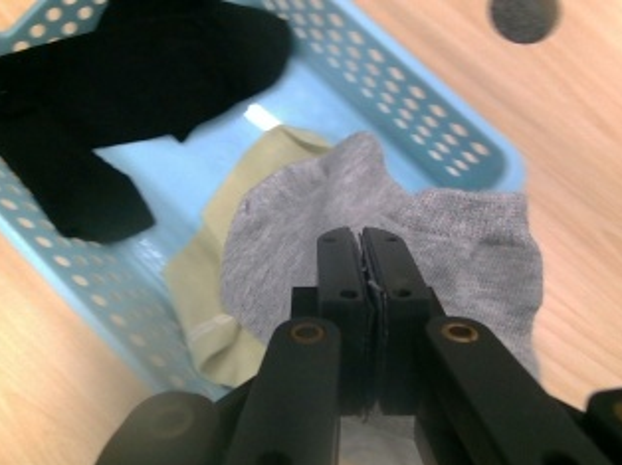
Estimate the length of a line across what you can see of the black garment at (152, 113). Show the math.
Actual span ≈ 18.9 cm
Endpoints: (11, 165), (285, 65)
Apparent span = √((285 − 11)² + (165 − 65)²) = 292 px
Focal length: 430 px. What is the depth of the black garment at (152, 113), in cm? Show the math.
Distance = focal length × actual span ÷ apparent span = 430 × 18.9 ÷ 292 = 27.8 cm
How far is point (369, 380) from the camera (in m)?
0.082
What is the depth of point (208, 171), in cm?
30.2
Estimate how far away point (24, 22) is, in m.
0.275
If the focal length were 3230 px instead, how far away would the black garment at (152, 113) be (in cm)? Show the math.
Distance = focal length × actual span ÷ apparent span = 3230 × 18.9 ÷ 292 = 209.1 cm
